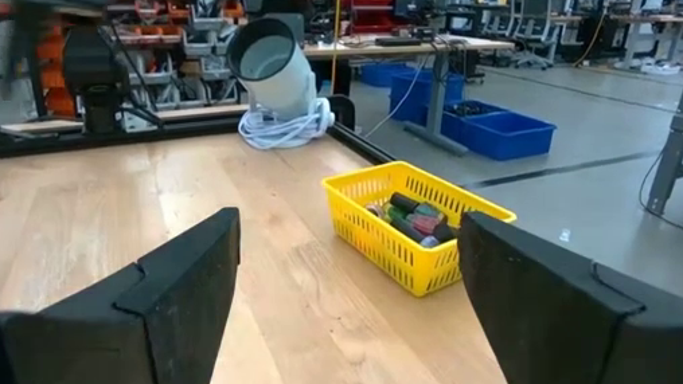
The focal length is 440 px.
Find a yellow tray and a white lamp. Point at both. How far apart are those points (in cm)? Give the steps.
Yellow tray: at (422, 267), depth ≈ 34.2 cm
White lamp: at (288, 117), depth ≈ 69.8 cm
Gap in the image plane ≈ 18.7 cm
Depth gap = 69.8 − 34.2 = 35.6 cm
Distance = √(gap in the image plane² + depth gap²) = √(18.7² + 35.6²) = 40.2 cm
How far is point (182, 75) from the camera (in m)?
2.306
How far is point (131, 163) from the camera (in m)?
0.626
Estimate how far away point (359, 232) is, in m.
0.403
